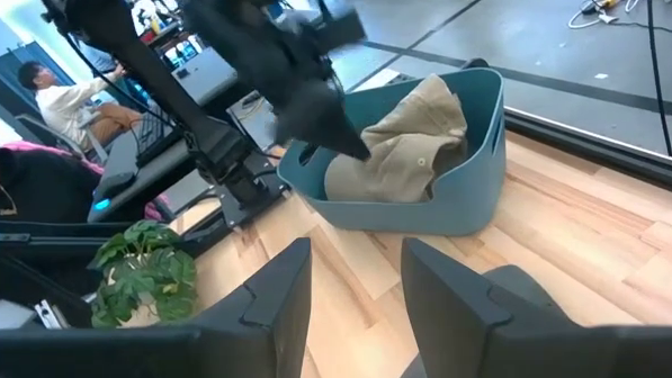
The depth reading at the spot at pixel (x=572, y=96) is 1804mm.
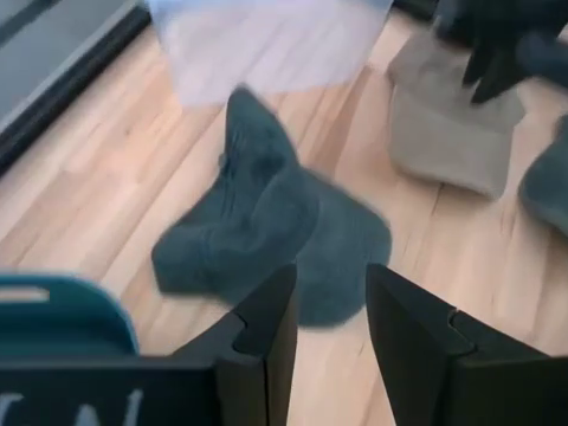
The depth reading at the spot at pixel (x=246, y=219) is 318mm.
